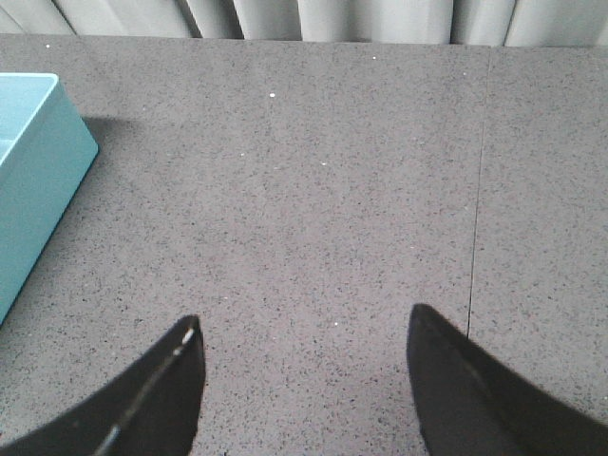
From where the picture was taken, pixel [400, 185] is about 465 mm away.
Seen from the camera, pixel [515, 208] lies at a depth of 431 mm.
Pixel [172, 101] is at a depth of 591 mm.
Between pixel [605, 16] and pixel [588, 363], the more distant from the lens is pixel [605, 16].
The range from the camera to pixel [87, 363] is 413 mm.
